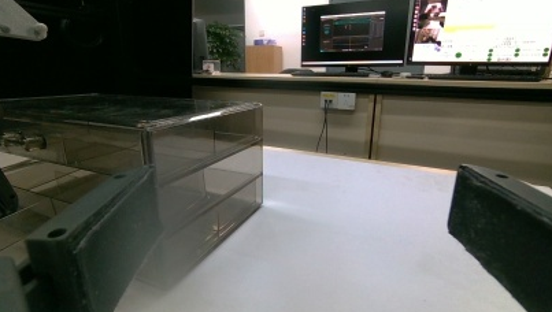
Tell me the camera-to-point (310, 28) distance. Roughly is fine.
roughly 150 centimeters
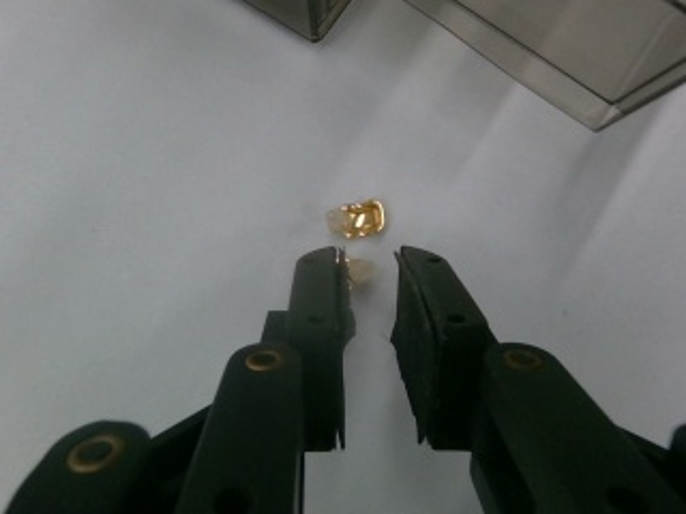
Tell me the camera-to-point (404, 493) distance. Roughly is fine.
roughly 12 centimeters
